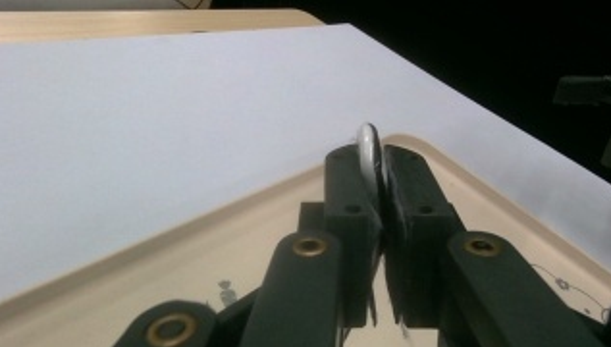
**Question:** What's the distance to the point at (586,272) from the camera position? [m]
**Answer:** 0.329 m

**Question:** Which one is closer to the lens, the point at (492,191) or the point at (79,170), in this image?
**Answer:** the point at (79,170)

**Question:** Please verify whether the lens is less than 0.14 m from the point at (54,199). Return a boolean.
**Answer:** false

